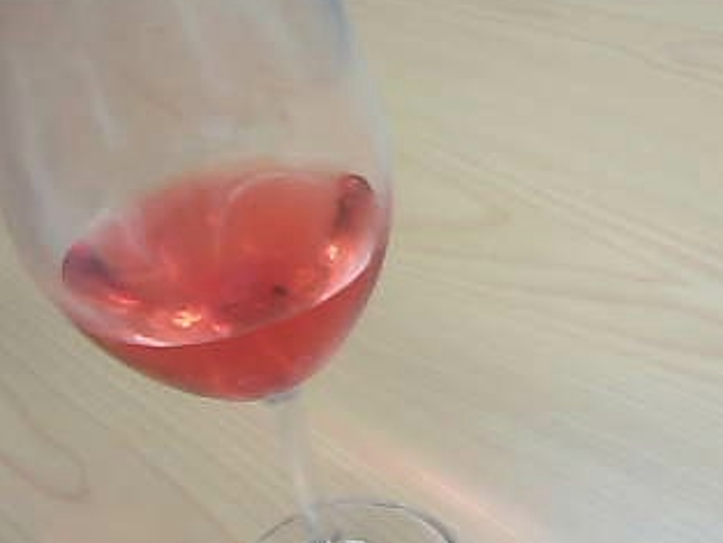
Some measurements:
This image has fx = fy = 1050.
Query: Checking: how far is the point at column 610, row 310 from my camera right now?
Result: 0.404 meters
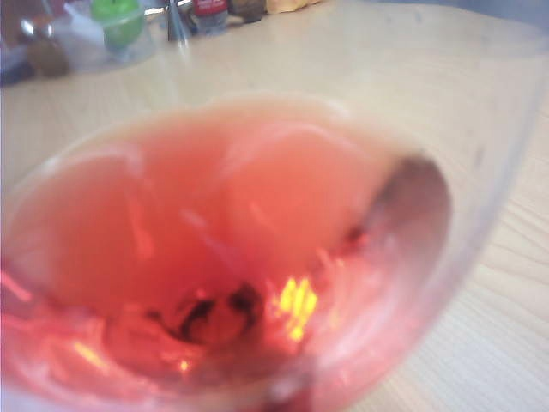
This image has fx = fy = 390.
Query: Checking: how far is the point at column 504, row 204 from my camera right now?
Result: 0.261 meters
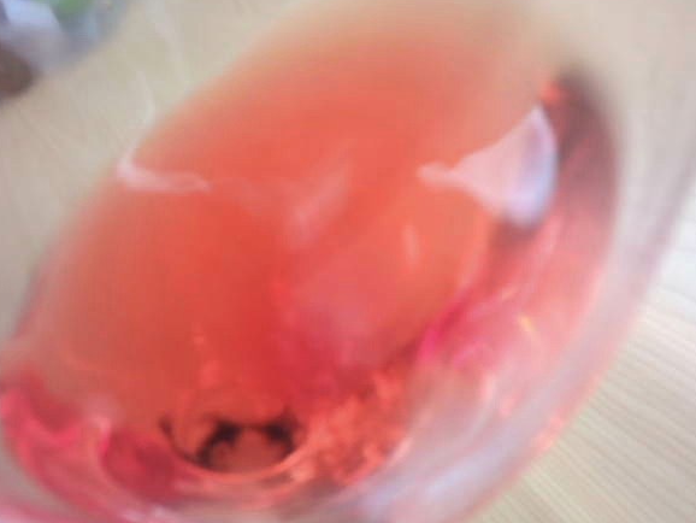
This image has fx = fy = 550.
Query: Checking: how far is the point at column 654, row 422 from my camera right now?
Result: 0.210 meters
